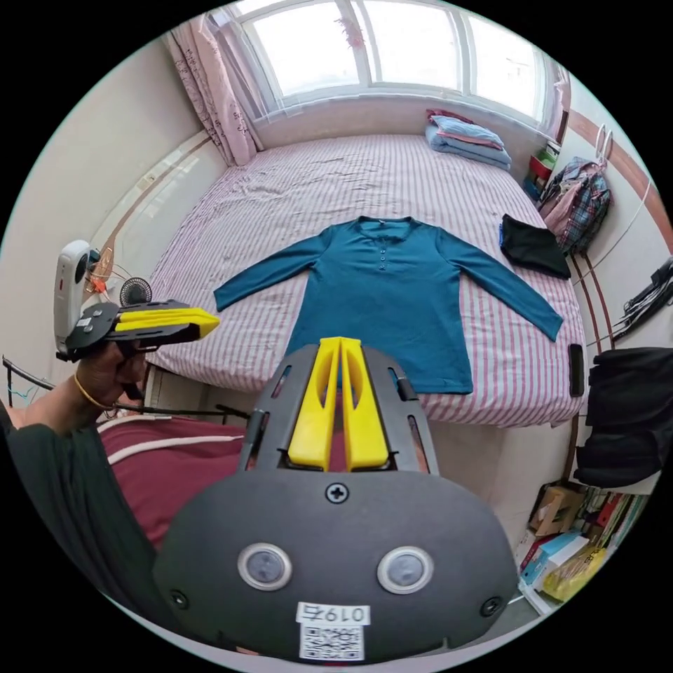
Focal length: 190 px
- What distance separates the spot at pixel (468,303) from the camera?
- About 59.6 cm
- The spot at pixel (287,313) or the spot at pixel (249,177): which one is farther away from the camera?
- The spot at pixel (249,177)
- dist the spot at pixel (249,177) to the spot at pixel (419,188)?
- About 133.8 cm
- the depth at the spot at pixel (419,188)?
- About 80.4 cm
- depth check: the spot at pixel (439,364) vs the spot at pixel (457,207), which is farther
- The spot at pixel (457,207)
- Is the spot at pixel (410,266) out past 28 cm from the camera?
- Yes
